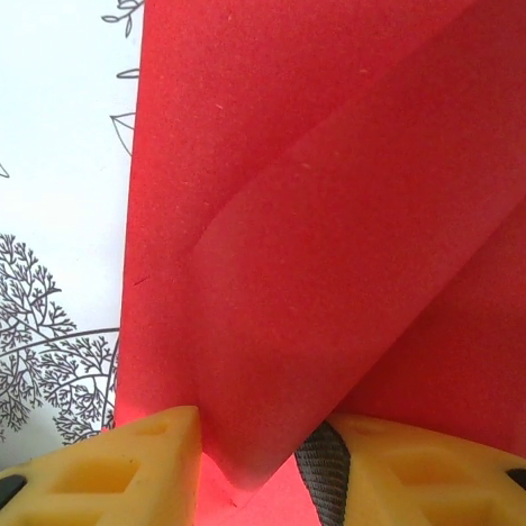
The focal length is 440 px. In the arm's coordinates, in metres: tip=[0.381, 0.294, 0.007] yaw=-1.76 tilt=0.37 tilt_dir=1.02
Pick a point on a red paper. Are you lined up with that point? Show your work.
Red paper: pixel (337, 143)
Spot straight below the gripper: (265, 423)
Gap right in the image ≈ 0.014 m
Gap up in the image ≈ 0.059 m
Image right, in the arm's axes = (cos(yaw), sin(yaw)) = (cos(-1.76), sin(-1.76)) = (-0.188, -0.982)
Image up, in the arm's axes = (-sin(yaw), cos(yaw)) = (0.982, -0.188)
Move = gap right · image right + gap up · image up = 0.014 · (-0.188, -0.982) + 0.059 · (0.982, -0.188) = (0.055, -0.025) m
Goal = tip + move = (0.381, 0.294) + (0.055, -0.025) = (0.436, 0.269) m
Length of the move = √(0.055² + (-0.025)²) = 0.060 m
Lined up (within 0.02 m)? 0.060 ≥ 0.02, so no
